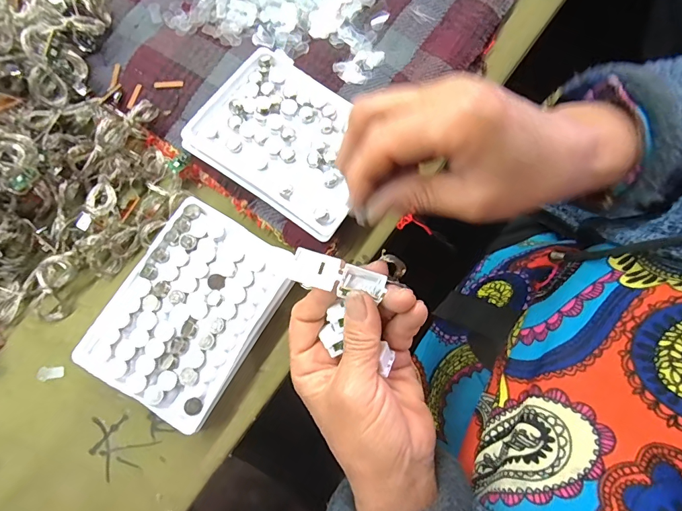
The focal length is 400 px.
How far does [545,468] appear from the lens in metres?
0.213

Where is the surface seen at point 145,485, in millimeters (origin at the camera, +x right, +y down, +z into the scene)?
(-127, 149, 257)

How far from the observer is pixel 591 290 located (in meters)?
0.234

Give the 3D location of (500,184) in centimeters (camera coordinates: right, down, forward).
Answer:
(7.5, -3.4, 18.8)

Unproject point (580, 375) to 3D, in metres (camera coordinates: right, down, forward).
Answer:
(0.133, 0.067, 0.220)

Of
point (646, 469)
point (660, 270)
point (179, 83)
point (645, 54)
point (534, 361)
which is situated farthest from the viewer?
point (645, 54)

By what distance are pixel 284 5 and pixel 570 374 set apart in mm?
334

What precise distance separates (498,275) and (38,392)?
388 mm

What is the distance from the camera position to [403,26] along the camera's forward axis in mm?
321

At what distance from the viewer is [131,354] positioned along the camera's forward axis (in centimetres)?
25.3

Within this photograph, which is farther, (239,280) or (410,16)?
(410,16)

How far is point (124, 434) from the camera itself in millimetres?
264

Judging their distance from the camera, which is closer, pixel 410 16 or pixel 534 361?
pixel 534 361

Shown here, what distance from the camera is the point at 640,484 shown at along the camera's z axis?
0.607 feet

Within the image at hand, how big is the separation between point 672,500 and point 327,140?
0.269 m

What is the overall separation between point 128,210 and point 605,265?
316 mm

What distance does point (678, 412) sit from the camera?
0.605 feet

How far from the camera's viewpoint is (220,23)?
319 millimetres

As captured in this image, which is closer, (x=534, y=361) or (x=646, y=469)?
(x=646, y=469)

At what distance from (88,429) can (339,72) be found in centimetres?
31.2

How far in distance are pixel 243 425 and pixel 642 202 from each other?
10.98 inches

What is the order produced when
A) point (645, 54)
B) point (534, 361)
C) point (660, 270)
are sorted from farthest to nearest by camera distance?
point (645, 54) → point (534, 361) → point (660, 270)

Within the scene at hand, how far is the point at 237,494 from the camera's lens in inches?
36.84
